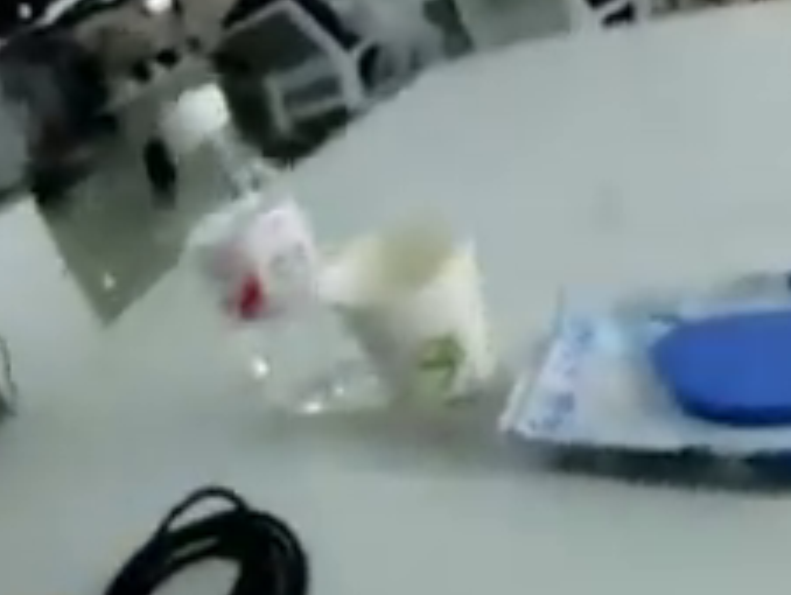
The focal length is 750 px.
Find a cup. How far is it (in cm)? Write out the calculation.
Pixel: (383, 271)
Edges: (391, 233), (421, 405)
Apparent span = sqrt((421 - 391)**2 + (405 - 233)**2) = 175 px
Real span ~ 8.1 cm
Depth = focal length * real span / apparent span = 750 * 8.1 / 175 = 34.7 cm
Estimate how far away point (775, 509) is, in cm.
23.5
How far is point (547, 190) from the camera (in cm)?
54.1
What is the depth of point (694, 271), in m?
0.381
